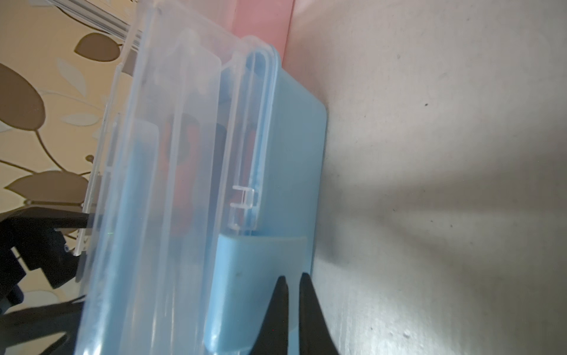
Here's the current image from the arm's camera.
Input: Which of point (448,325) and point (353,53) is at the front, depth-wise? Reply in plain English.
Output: Point (448,325), I think.
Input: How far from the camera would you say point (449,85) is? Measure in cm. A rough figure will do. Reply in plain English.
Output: It's roughly 11 centimeters from the lens.
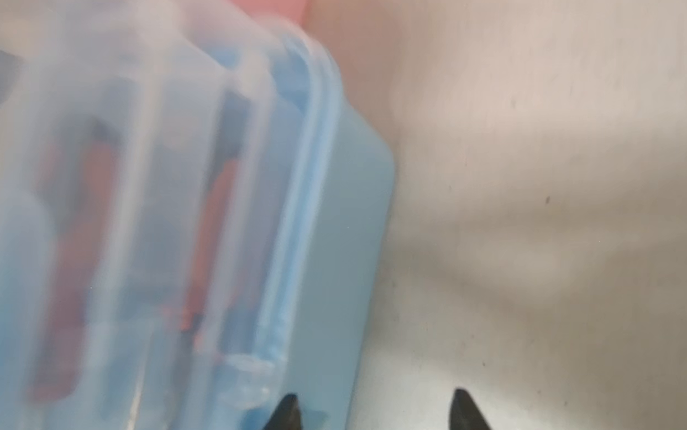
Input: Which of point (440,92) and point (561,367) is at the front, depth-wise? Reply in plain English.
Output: Point (561,367), I think.
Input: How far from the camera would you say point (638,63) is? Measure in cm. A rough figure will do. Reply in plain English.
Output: It's roughly 12 centimeters from the lens.
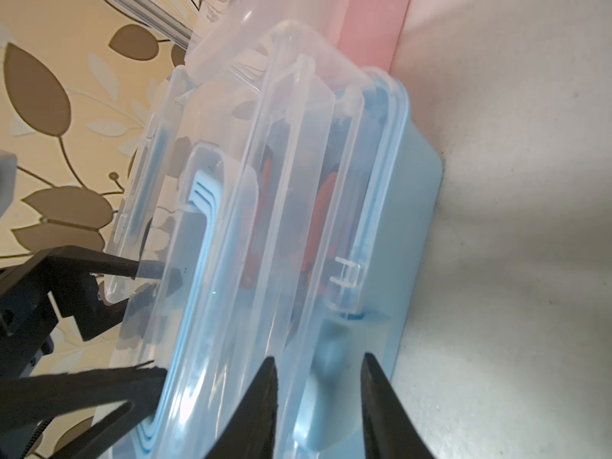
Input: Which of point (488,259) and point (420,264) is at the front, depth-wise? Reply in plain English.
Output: Point (488,259), I think.
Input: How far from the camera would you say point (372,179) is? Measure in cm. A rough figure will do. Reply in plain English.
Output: It's roughly 11 centimeters from the lens.
